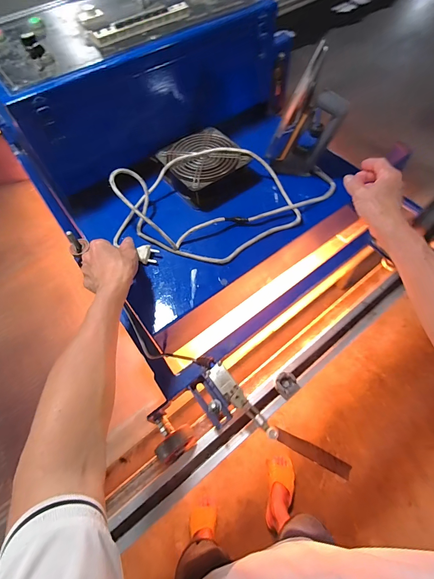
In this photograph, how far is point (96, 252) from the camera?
448mm

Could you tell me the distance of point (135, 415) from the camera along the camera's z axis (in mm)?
604

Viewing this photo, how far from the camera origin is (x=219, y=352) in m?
0.552

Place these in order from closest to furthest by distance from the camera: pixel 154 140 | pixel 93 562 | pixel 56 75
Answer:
pixel 93 562 < pixel 56 75 < pixel 154 140

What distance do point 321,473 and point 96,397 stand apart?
1.138 metres

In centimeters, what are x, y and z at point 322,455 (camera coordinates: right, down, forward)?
(40.6, 63.2, 116.4)

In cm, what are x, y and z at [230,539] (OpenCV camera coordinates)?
(4.7, 85.3, 105.8)

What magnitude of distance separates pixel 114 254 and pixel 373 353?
4.095 feet

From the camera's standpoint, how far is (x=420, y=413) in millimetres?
1155

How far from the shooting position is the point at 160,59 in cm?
57.7

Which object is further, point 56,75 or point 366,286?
point 366,286

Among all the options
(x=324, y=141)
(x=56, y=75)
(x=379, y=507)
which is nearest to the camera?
(x=56, y=75)

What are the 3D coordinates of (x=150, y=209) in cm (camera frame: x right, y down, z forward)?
(-13.2, -16.1, 59.7)

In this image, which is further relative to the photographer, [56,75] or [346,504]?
[346,504]

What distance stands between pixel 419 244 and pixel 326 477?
1079 millimetres

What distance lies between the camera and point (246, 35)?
576 millimetres

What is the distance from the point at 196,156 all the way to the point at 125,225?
0.196m

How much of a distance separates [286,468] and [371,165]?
3.587 ft

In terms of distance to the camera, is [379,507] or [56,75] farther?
[379,507]

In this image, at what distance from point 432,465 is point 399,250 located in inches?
43.75

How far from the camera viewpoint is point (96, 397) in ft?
1.017

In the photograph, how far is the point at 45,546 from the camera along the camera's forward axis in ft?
0.679

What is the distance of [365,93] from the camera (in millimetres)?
1139
